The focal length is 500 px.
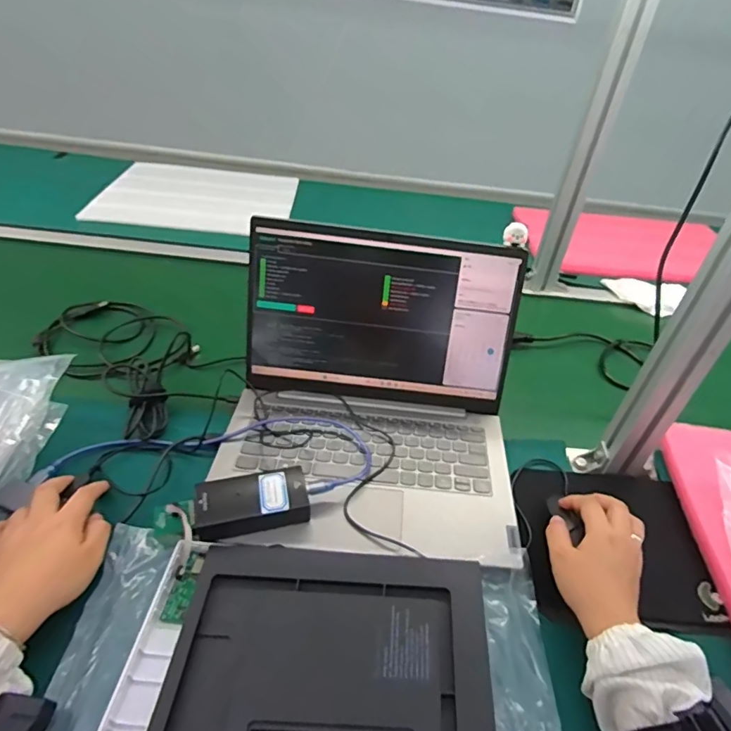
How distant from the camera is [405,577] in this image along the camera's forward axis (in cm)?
43.0

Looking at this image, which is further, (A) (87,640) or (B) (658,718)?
(A) (87,640)

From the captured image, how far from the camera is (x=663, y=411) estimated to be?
0.499 meters

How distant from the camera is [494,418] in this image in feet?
2.031

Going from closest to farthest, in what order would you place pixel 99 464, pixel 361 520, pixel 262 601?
1. pixel 262 601
2. pixel 361 520
3. pixel 99 464

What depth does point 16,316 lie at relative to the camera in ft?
3.223

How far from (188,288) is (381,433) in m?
0.561

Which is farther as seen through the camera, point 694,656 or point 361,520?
point 361,520

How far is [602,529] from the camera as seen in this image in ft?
1.413

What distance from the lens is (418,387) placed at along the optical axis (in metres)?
0.624

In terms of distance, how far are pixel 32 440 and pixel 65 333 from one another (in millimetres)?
235

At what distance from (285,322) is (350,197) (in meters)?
0.743

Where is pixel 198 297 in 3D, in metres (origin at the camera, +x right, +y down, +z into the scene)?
(-0.310, -0.125, 0.961)

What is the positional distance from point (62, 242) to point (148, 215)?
0.204 metres

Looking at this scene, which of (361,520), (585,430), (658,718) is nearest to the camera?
(658,718)

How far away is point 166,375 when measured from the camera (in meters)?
0.686

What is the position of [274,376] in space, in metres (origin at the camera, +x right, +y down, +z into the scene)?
(-0.112, 0.015, 0.628)

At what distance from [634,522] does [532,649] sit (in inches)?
6.25

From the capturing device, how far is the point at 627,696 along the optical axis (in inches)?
13.55

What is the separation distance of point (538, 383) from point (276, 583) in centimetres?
50.3

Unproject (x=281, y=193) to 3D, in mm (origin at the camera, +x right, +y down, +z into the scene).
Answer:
(-202, -419, 1267)

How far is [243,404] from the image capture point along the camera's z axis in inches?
23.89

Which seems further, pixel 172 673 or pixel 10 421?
pixel 10 421
